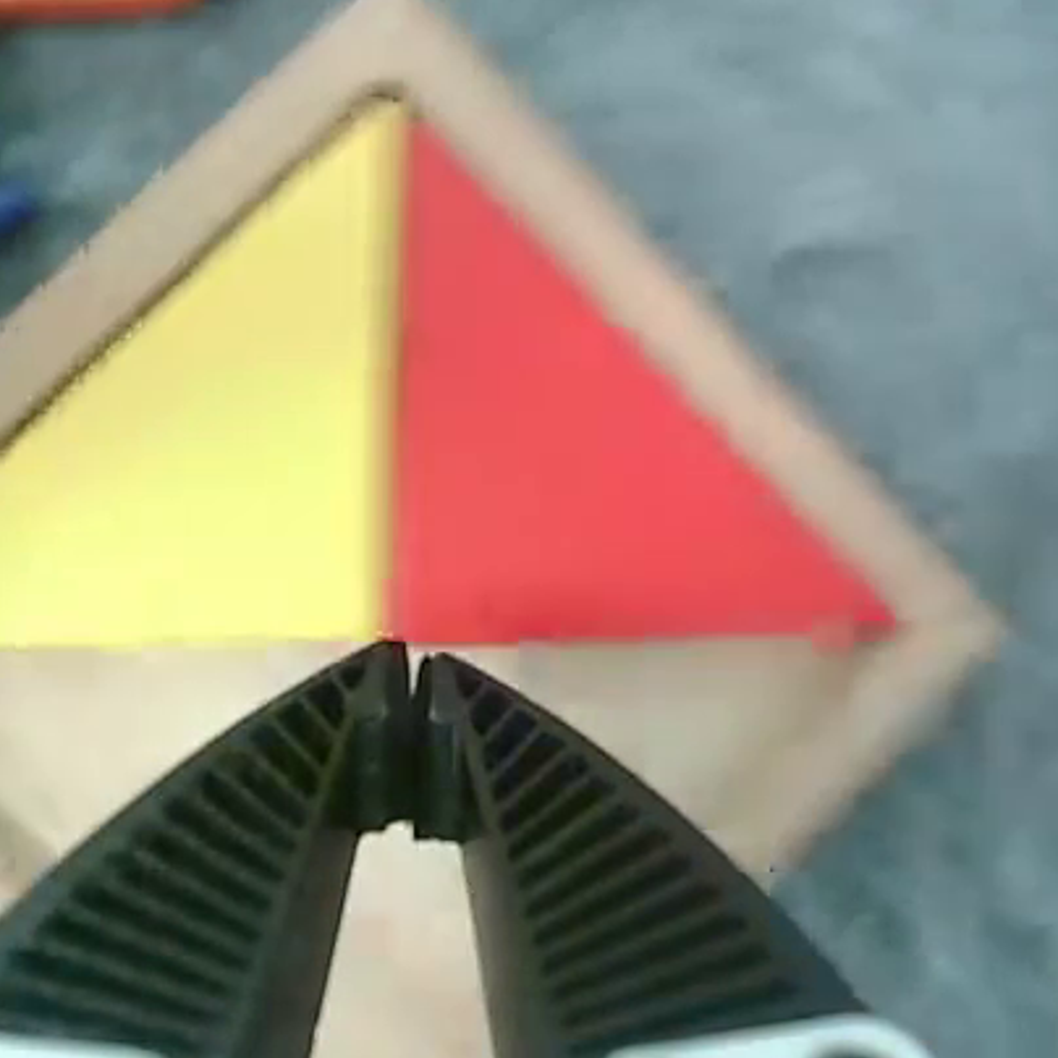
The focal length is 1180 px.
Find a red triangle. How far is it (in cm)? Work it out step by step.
Location: (572, 506)
Endpoints: (391, 626), (657, 370)
Apparent span = sqrt((657 - 391)^2 + (626 - 370)^2) = 369 px
Real span: about 4.7 cm
Depth = focal length * real span / apparent span = 1180 * 4.7 / 369 = 15.0 cm
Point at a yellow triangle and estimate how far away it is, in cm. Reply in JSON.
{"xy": [195, 496], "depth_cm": 14.7}
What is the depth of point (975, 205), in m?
0.16
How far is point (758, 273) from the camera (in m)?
0.16
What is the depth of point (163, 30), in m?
0.15
